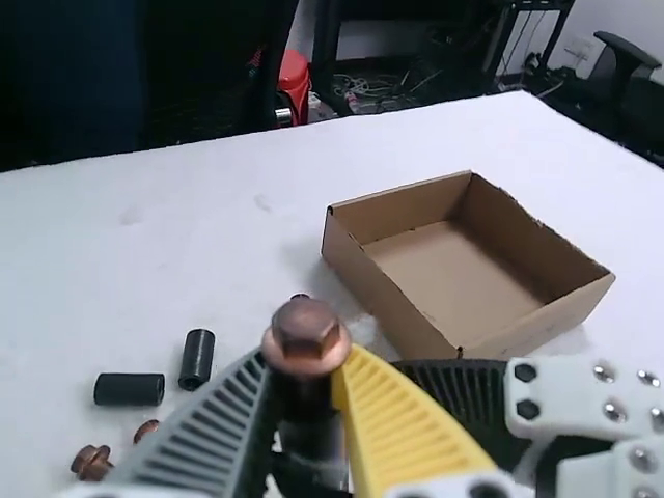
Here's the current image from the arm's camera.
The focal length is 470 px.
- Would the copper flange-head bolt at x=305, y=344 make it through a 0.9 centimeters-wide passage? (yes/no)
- No
